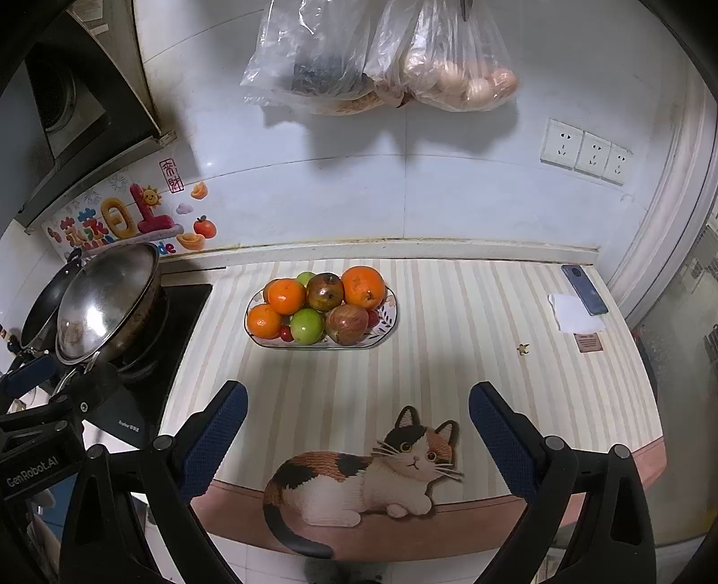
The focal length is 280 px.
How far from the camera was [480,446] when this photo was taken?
336 millimetres

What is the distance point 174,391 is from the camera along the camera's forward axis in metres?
0.42

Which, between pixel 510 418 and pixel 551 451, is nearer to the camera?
pixel 551 451

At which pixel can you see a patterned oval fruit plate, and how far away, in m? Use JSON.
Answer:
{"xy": [389, 320], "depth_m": 0.470}

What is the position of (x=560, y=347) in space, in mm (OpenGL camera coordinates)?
(388, -82, -421)

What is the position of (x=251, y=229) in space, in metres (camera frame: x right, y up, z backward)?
(-0.233, 0.166, -0.562)

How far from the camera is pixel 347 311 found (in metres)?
0.42

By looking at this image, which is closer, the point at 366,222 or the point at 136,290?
the point at 136,290

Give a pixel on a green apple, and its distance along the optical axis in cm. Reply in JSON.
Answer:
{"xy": [306, 325], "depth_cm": 43.4}

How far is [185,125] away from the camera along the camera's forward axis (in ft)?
1.18

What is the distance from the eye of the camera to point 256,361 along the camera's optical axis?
17.95 inches

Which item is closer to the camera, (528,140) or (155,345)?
(528,140)

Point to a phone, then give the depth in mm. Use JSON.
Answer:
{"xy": [584, 288], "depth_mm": 496}

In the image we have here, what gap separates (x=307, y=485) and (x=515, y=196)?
626mm

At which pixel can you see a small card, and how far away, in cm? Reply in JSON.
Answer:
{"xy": [587, 342], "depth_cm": 41.7}

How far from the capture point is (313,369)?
0.44 metres

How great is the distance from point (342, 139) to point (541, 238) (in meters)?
0.49

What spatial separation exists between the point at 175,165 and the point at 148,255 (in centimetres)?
19.0

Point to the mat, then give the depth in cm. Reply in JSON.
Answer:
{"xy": [382, 468], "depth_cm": 33.3}

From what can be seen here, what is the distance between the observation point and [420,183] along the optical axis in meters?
0.47

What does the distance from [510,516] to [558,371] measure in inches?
10.54

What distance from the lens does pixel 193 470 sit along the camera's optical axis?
6.4 centimetres
